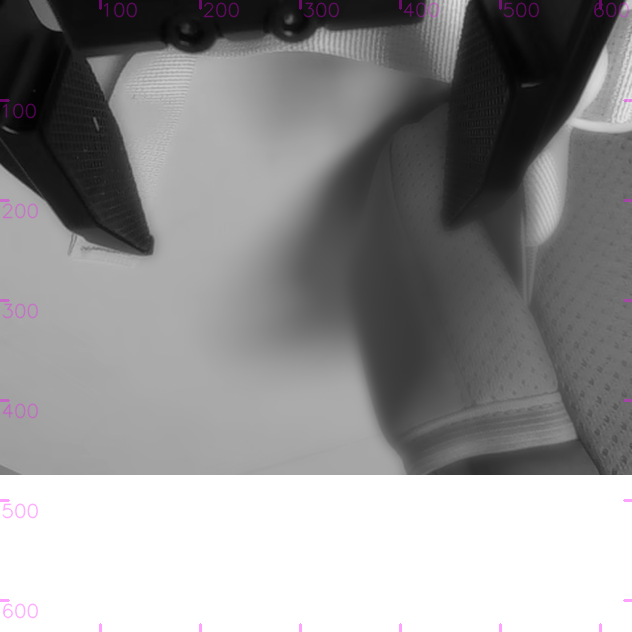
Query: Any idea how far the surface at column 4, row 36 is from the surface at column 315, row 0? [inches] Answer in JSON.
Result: {"result_in": 2.2}
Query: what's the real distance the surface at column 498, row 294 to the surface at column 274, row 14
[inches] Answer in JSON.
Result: {"result_in": 4.7}
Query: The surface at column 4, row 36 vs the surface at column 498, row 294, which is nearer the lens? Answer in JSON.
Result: {"result": "surface at column 4, row 36"}
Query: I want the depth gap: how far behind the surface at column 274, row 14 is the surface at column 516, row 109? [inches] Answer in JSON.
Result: {"result_in": 0.8}
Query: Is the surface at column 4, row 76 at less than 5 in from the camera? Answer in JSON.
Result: {"result": true}
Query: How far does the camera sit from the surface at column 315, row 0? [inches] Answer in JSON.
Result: {"result_in": 2.5}
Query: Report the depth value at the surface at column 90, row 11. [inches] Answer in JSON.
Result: {"result_in": 2.5}
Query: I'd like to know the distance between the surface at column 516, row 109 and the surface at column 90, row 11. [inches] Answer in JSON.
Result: {"result_in": 2.6}
